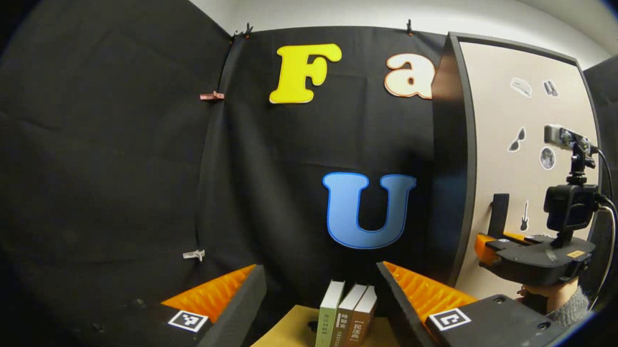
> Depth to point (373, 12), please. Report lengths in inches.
Around 36.6 in.
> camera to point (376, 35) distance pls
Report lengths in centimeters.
Depth: 83.9 cm.
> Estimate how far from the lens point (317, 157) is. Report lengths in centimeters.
Roughly 83.7 cm from the viewpoint.
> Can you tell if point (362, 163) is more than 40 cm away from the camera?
Yes.
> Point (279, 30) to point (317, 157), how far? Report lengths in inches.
Somewhere around 29.4 in.
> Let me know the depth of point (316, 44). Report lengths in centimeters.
87.4 cm from the camera.
